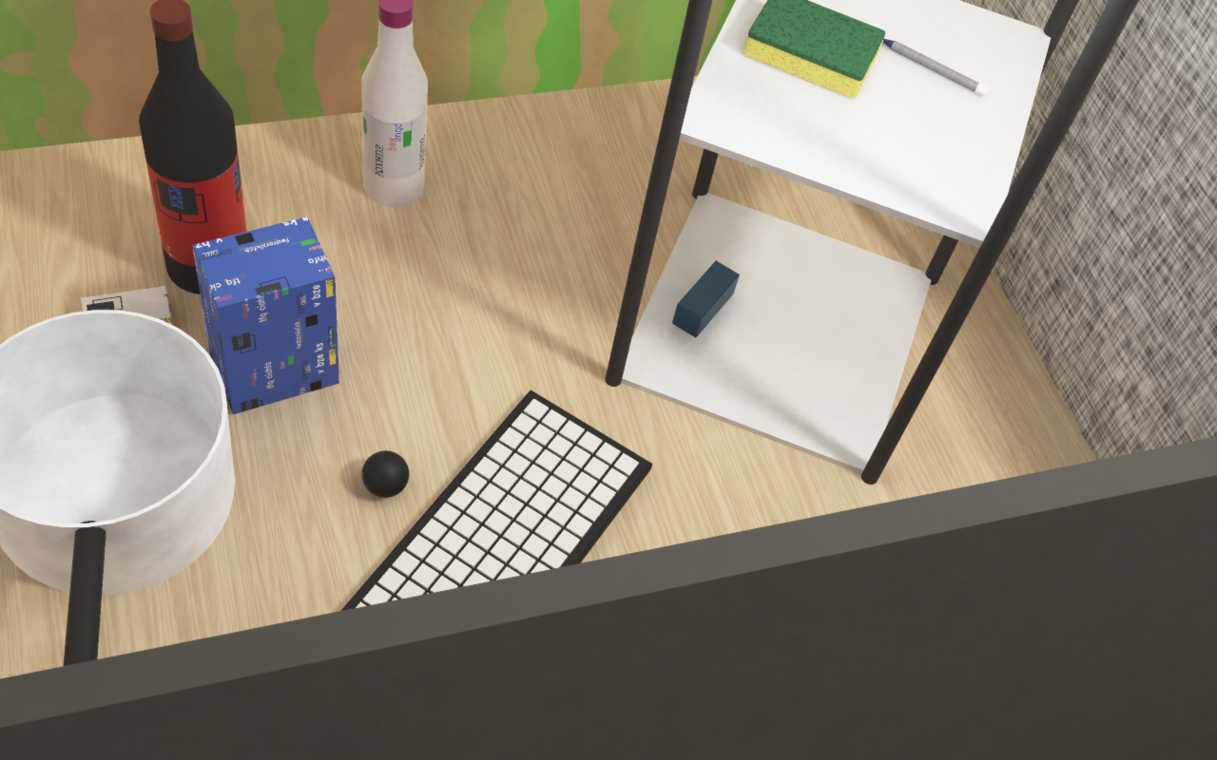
Estimate the real-world distance between the block at 705,298 and the surface at 667,264.
(a) 45mm
(b) 78mm
(b) 78mm
how far is it the bottle at 188,148 to the sponge at 815,44
(a) 932mm
(b) 1707mm
(c) 509mm
(d) 278mm
(c) 509mm
Estimate the distance that separates the pen at 936,66 and the surface at 789,350.
(a) 665mm
(b) 329mm
(c) 1344mm
(d) 2715mm
(b) 329mm
Estimate depth: the block at 705,298.
(a) 1342mm
(b) 2513mm
(c) 717mm
(a) 1342mm
How far does the pen at 936,66 lie from the point of view of this shot?
(a) 1644mm
(b) 777mm
(c) 534mm
(d) 1130mm
(d) 1130mm
How far would I have to move to get from the surface at 827,48 to the surface at 215,535 in a straight line?
(a) 625mm
(b) 364mm
(a) 625mm
